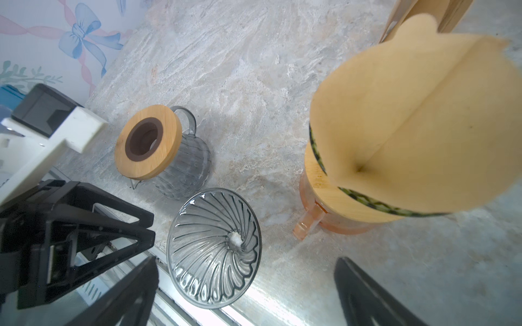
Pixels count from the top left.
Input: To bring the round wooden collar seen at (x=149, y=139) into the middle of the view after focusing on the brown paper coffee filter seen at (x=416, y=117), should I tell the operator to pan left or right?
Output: left
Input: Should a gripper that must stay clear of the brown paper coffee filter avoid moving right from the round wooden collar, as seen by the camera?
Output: yes
